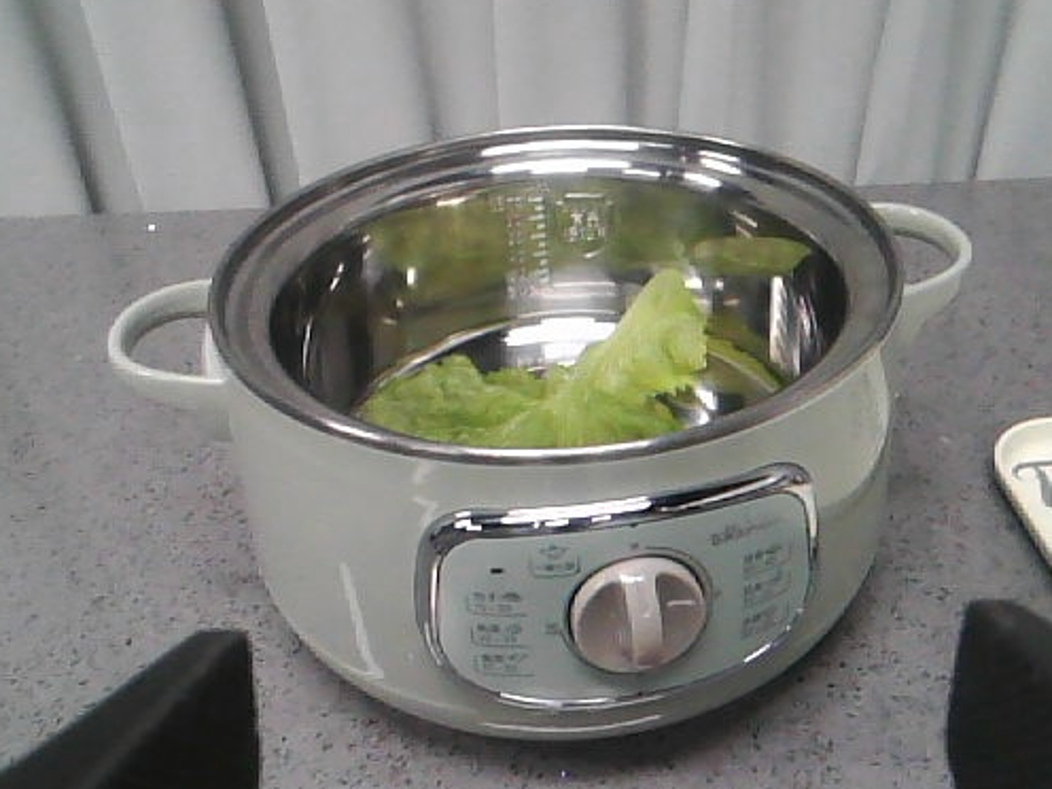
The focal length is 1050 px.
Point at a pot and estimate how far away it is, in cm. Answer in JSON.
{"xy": [609, 590], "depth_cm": 28.8}
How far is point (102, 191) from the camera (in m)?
0.748
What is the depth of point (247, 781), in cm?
11.6
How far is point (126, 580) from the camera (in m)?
0.438
